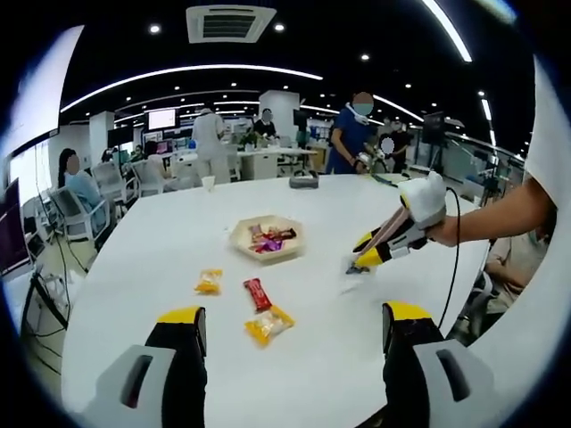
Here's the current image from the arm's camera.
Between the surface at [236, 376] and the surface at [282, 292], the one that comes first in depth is the surface at [236, 376].
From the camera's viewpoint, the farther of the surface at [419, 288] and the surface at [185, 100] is the surface at [185, 100].
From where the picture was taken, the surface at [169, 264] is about 402 millimeters away.
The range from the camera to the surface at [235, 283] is 374 millimeters.
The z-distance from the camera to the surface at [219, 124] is 1953 millimeters.
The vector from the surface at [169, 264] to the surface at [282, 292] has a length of 297 millimeters.
